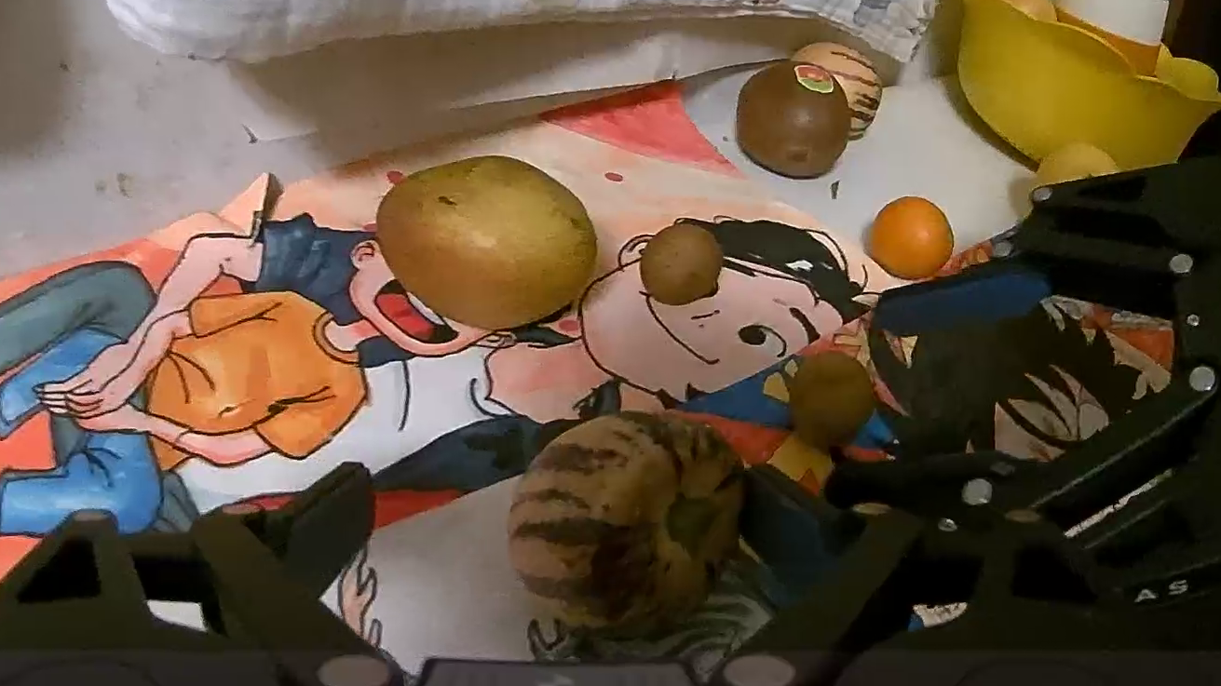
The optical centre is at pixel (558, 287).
With the camera at the origin and axes x right, y down, z forward, what are the coordinates of the brown kiwi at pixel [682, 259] in cm?
4.2, -1.6, 23.1
